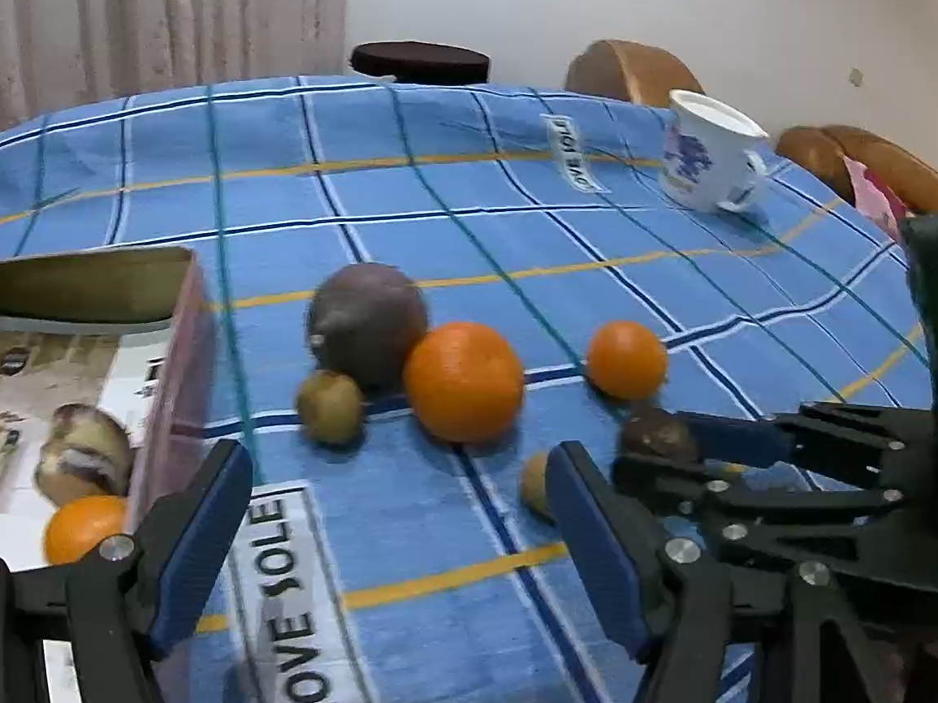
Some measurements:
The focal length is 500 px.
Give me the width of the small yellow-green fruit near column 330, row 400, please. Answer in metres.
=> 0.025
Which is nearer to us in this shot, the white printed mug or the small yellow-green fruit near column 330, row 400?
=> small yellow-green fruit
